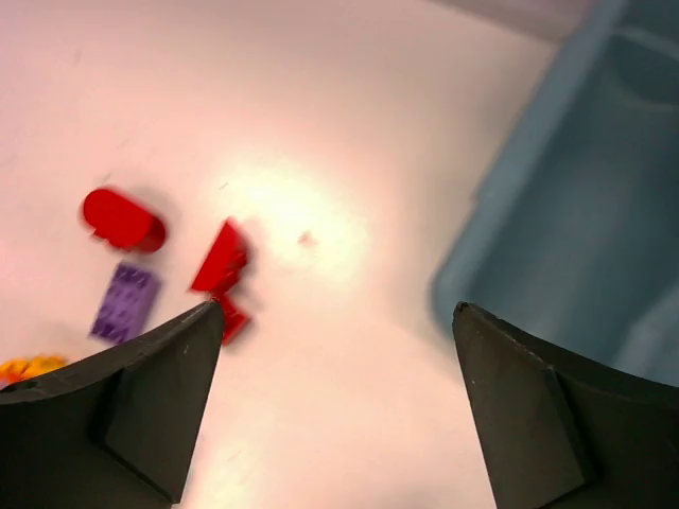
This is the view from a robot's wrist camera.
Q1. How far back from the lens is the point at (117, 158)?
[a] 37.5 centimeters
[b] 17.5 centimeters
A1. a

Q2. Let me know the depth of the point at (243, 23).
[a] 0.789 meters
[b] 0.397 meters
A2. b

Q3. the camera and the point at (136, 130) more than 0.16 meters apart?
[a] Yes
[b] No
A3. a

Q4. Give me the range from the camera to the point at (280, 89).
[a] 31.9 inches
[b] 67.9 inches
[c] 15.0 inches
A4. c

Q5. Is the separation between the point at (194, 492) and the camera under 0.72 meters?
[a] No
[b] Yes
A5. b

